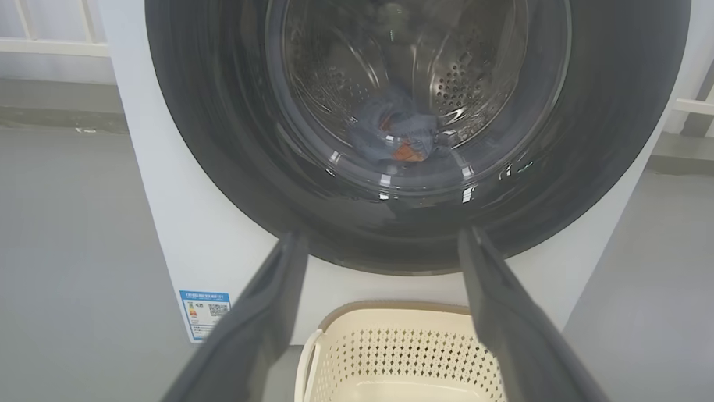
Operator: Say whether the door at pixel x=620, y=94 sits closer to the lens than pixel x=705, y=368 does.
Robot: yep
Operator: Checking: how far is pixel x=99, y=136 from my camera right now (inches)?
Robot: 50.1 inches
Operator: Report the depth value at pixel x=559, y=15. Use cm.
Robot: 33.0 centimetres
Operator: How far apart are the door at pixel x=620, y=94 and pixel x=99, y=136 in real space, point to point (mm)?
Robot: 1423 millimetres
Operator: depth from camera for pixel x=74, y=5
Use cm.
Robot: 116.4 centimetres
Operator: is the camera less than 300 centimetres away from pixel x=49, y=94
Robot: yep
